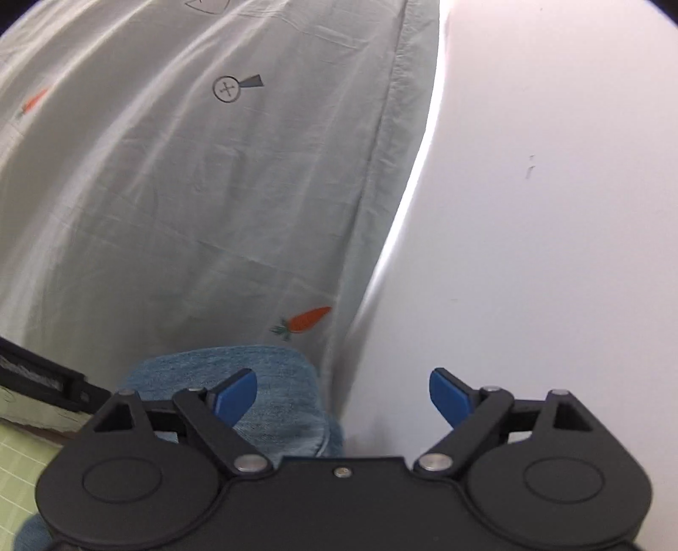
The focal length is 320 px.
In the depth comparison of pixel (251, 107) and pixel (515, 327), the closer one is pixel (515, 327).
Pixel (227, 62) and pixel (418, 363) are 339 millimeters apart.
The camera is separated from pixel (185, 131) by 245 millimeters.
